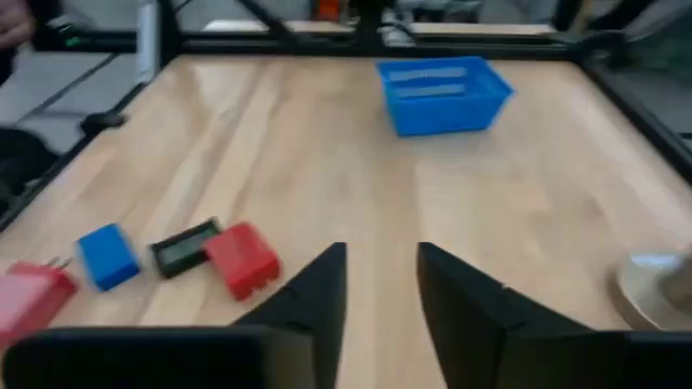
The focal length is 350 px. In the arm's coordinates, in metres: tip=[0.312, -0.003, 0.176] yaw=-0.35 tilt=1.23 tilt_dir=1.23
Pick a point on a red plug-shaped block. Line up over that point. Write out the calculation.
Red plug-shaped block: pixel (243, 258)
Where the gripper would land: below the image
Gap right in the image ~ -0.100 m
Gap up in the image ~ 0.117 m
Image right, in the arm's axes = (cos(yaw), sin(yaw)) = (cos(-0.35), sin(-0.35)) = (0.939, -0.343)
Image up, in the arm's axes = (-sin(yaw), cos(yaw)) = (0.343, 0.939)
Move = gap right * image right + gap up * image up = -0.100 * (0.939, -0.343) + 0.117 * (0.343, 0.939) = (-0.054, 0.144) m
Target = tip + move = (0.312, -0.003) + (-0.054, 0.144) = (0.258, 0.141) m
Distance to move = sqrt((-0.054)**2 + 0.144**2) = 0.154 m
Lined up already (within 0.02 m)? 0.154 >= 0.02, so no
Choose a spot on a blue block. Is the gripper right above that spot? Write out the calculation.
Blue block: pixel (109, 258)
Where the gripper would land: below the image
Gap right in the image ~ -0.222 m
Gap up in the image ~ 0.125 m
Image right, in the arm's axes = (cos(yaw), sin(yaw)) = (cos(-0.35), sin(-0.35)) = (0.939, -0.343)
Image up, in the arm's axes = (-sin(yaw), cos(yaw)) = (0.343, 0.939)
Move = gap right * image right + gap up * image up = -0.222 * (0.939, -0.343) + 0.125 * (0.343, 0.939) = (-0.166, 0.194) m
Target = tip + move = (0.312, -0.003) + (-0.166, 0.194) = (0.146, 0.191) m
Distance to move = sqrt((-0.166)**2 + 0.194**2) = 0.255 m
Lined up (within 0.02 m)? 0.255 >= 0.02, so no
